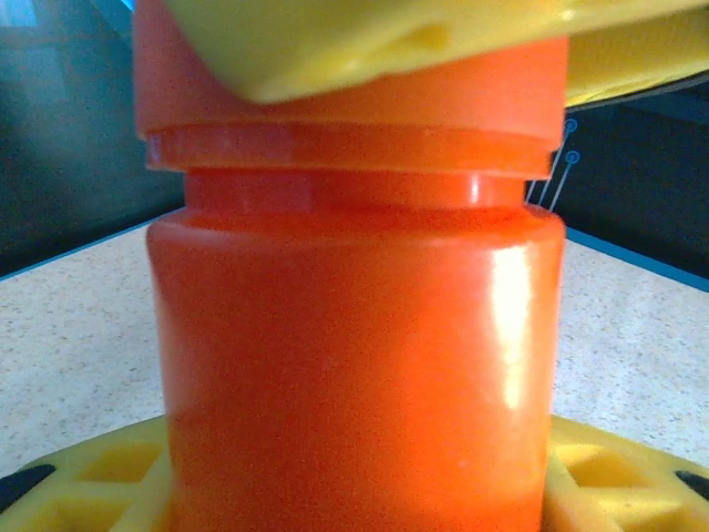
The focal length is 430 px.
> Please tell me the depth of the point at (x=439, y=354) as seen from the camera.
46mm
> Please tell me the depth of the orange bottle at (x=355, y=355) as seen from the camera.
45mm
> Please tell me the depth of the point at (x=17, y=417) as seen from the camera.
295mm
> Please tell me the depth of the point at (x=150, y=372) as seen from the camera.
337mm
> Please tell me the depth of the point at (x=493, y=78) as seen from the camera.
43mm
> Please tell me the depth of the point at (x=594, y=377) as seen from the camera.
378mm
